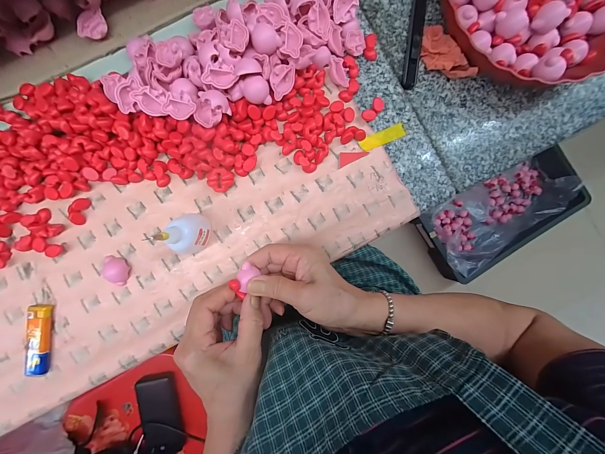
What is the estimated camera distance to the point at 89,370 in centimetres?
30.9

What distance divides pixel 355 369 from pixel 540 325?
21.3cm

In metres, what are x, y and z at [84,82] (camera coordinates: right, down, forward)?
(-0.252, -0.166, 0.299)

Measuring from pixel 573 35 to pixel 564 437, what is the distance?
17.65 inches

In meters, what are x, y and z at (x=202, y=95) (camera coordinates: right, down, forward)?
(-0.106, -0.139, 0.274)

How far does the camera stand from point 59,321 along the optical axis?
0.305 meters

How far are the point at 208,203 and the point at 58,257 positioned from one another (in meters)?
0.185

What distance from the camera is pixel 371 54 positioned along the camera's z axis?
33.1 centimetres

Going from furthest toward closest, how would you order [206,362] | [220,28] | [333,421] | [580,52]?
1. [580,52]
2. [220,28]
3. [206,362]
4. [333,421]

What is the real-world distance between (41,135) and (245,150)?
0.735ft

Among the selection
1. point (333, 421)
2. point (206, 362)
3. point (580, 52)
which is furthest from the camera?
point (580, 52)

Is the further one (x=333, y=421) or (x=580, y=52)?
(x=580, y=52)

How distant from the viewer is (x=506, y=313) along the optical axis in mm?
278

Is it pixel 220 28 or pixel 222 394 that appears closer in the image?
pixel 222 394

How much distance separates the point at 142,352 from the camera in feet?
1.031

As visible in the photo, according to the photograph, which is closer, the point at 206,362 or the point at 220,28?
the point at 206,362

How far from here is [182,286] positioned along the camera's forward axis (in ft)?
1.027

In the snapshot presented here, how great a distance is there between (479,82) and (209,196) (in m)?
0.384

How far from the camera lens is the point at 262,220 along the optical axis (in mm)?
318

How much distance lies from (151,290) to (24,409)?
8.09 inches

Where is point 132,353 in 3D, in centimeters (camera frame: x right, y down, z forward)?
(-20.4, 15.2, 31.2)

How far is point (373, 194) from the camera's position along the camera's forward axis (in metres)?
0.324

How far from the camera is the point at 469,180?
0.341 meters
